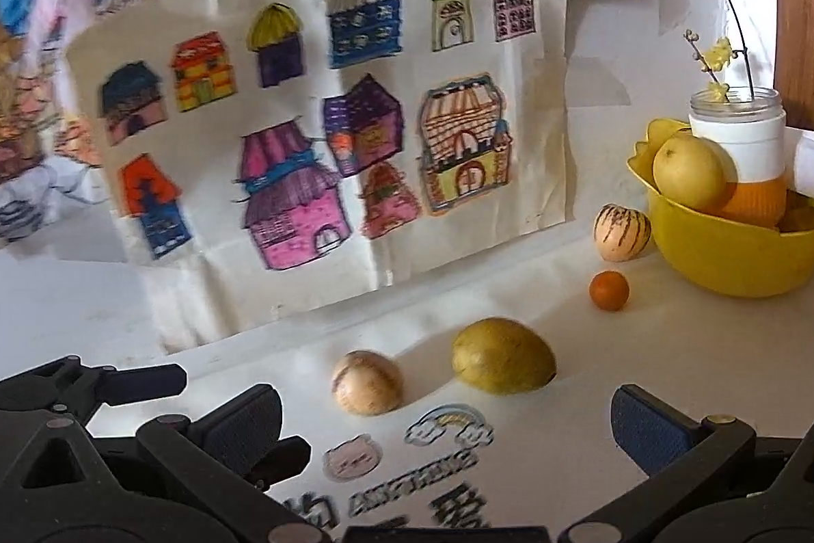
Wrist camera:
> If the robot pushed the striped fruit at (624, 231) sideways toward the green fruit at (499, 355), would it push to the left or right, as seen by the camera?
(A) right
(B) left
B
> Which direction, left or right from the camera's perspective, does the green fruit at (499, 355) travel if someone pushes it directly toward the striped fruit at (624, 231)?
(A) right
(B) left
A
